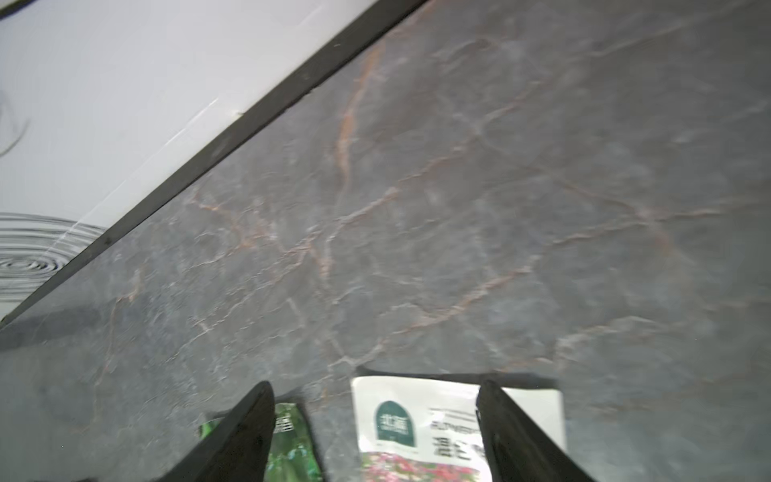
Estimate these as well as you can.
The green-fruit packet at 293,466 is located 15.2cm from the end effector's fingertips.
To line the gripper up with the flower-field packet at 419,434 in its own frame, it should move 2.3cm right and 7.6cm down.
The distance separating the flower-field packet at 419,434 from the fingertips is 8.5cm.
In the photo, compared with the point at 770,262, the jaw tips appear lower.
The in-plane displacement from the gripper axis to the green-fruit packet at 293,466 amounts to 6.1cm left and 13.3cm down.
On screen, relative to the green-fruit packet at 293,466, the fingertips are higher.
